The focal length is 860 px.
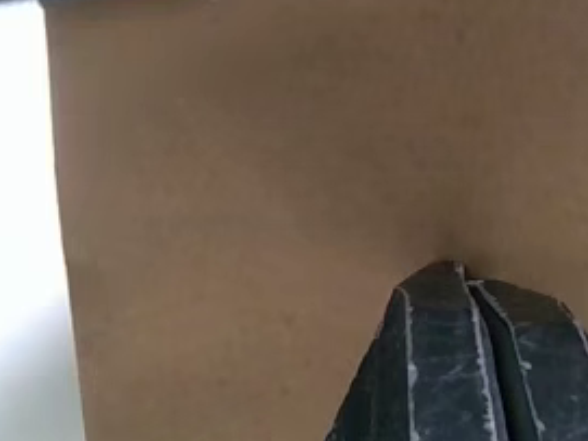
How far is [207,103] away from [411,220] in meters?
0.027

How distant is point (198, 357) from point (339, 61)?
0.044m

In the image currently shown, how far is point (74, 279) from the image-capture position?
0.112m

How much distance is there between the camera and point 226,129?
9.9 centimetres

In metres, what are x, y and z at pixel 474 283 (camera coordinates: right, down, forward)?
(0.018, 0.006, 0.086)

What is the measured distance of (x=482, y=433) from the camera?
0.063 m

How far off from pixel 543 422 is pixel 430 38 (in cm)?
4.4

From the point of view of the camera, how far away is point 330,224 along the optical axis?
3.98 inches

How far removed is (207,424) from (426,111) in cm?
5.4

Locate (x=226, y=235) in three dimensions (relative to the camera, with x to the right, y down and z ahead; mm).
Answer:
(-8, 2, 105)

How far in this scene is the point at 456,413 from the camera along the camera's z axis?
6.5 centimetres

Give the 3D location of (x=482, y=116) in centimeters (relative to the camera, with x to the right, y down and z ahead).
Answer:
(2.1, -1.1, 9.2)

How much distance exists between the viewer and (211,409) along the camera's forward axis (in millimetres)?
118

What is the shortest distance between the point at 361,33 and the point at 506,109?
18 millimetres

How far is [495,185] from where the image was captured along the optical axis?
95mm

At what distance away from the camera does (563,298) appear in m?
0.098

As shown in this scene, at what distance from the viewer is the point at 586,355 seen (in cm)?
7.0
